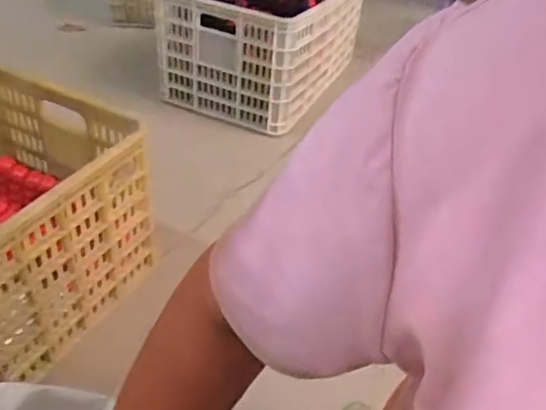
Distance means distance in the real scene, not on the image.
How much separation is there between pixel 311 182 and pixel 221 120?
1412 mm

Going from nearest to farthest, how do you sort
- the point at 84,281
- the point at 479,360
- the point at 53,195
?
1. the point at 479,360
2. the point at 53,195
3. the point at 84,281

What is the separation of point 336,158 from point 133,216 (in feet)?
2.75

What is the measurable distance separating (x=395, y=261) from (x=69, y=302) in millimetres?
849

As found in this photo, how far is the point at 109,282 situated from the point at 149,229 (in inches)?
5.02

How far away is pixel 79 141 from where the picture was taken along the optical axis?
1076 millimetres

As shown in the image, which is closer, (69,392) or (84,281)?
(69,392)

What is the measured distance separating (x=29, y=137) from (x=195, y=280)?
933 mm

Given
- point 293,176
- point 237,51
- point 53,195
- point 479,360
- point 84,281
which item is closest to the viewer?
point 479,360

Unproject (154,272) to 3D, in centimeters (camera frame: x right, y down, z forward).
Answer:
(-24.4, 14.0, 113.5)

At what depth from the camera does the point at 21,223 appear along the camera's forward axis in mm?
786

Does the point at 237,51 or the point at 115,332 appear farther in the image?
the point at 237,51

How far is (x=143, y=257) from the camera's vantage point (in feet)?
3.60

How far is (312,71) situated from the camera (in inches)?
63.87

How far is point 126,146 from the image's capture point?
915 mm

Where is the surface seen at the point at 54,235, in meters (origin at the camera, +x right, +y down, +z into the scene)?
(-0.333, 0.046, 0.839)

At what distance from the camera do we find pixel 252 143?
1.64 meters

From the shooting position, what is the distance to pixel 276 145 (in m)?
1.69

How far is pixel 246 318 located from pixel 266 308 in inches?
1.22

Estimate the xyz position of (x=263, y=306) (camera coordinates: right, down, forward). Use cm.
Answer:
(-0.5, 5.5, 29.4)

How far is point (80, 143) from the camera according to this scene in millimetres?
1080

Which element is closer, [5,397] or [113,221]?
[5,397]

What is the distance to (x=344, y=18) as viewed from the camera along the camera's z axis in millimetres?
1670
